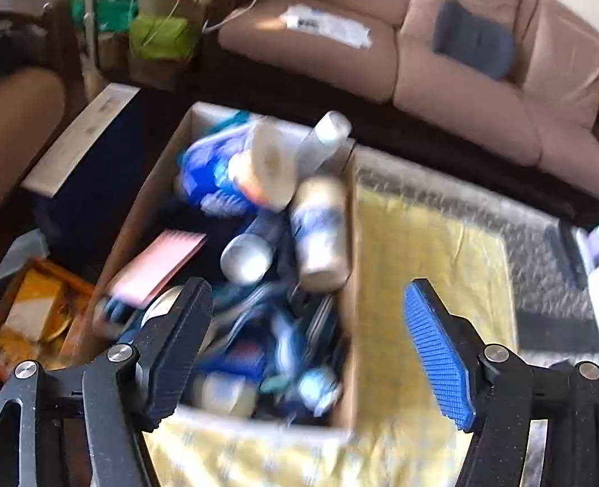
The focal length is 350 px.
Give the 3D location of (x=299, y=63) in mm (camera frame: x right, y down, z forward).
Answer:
(-2, -554, 974)

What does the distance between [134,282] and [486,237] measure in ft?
1.997

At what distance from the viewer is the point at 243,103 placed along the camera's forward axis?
120.5 centimetres

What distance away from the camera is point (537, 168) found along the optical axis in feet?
3.663

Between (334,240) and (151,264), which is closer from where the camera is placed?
(151,264)

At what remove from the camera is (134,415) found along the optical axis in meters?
0.071

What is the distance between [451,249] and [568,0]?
1.795 meters

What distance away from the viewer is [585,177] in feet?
3.566

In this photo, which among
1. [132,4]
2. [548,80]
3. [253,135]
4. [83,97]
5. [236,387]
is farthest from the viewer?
[548,80]

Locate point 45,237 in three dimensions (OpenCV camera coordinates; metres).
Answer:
(-0.645, 0.010, 0.716)

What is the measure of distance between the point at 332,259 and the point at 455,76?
104.8cm

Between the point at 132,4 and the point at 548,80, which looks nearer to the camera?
the point at 132,4

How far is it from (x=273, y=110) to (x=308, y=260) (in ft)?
3.173

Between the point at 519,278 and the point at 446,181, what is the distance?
25.8 centimetres

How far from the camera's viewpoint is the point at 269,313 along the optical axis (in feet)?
1.038

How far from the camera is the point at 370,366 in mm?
421

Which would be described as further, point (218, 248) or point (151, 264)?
point (218, 248)

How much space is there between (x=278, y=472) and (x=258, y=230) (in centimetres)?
27.1

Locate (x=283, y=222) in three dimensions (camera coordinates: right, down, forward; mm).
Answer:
(-19, -24, 413)

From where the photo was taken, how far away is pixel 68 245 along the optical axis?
0.713m

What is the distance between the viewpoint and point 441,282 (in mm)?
524

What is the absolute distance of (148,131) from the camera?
1.101 m

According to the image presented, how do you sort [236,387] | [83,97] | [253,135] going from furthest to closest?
[83,97] → [253,135] → [236,387]
